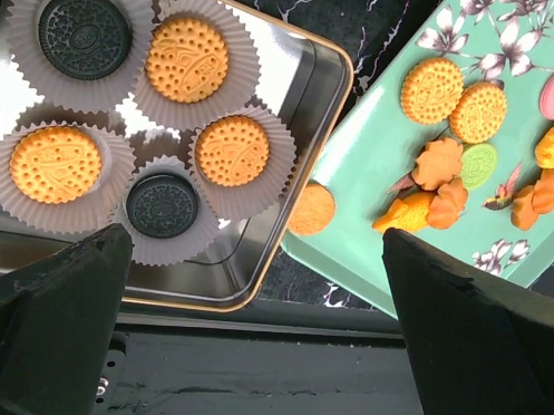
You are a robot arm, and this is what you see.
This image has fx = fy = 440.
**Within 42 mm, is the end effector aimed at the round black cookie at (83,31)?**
Nope

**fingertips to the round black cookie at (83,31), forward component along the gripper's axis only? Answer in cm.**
Around 11.9 cm

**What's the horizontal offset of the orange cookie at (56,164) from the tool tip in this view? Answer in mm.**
Left 117 mm

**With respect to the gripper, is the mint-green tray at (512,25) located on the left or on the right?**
Right

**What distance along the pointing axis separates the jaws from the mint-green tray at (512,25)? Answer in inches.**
Around 8.4 in

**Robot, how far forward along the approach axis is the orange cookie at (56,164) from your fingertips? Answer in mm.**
Around 81 mm

